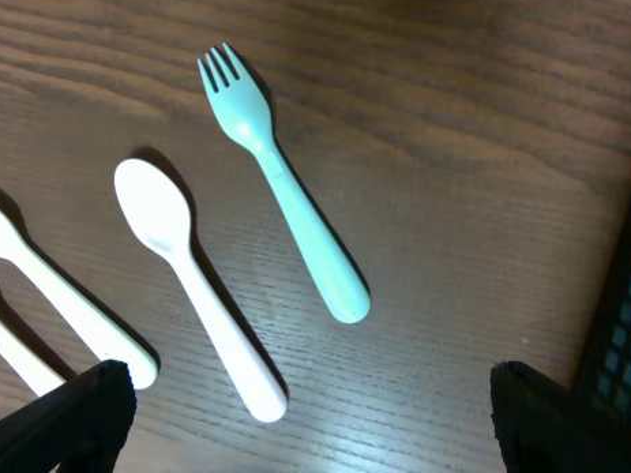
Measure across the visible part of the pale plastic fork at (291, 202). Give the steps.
Actual span ≈ 15.9 cm
Edges: (209, 52), (356, 321)
Apparent span = √((356 - 209)² + (321 - 52)²) = 307 px
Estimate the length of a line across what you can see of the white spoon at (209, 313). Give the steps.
Actual span ≈ 15.8 cm
Edges: (130, 159), (264, 421)
Apparent span = √((264 - 130)² + (421 - 159)²) = 294 px
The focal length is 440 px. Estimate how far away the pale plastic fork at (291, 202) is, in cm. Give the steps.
Depth = focal length · actual span / apparent span = 440 · 15.9 / 307 = 22.8 cm
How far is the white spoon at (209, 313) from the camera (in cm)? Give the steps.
Depth = focal length · actual span / apparent span = 440 · 15.8 / 294 = 23.6 cm
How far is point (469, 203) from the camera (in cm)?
23.0
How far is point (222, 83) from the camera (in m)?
0.224
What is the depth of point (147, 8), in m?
0.228
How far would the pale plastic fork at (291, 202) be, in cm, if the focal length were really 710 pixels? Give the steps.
Depth = focal length · actual span / apparent span = 710 · 15.9 / 307 = 36.8 cm
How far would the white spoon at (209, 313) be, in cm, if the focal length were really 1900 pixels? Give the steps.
Depth = focal length · actual span / apparent span = 1900 · 15.8 / 294 = 102.1 cm
